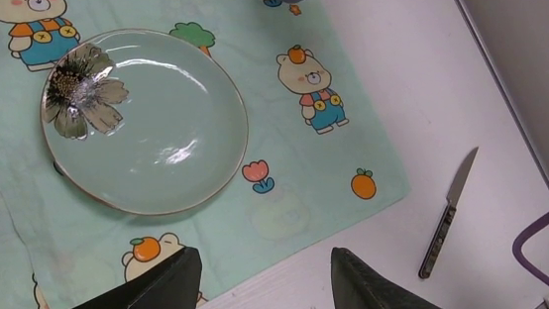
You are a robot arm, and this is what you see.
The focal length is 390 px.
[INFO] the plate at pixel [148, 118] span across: 19.9 cm
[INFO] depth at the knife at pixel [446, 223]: 51.8 cm
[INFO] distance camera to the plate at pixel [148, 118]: 40.0 cm
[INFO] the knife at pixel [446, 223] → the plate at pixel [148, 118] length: 39.5 cm
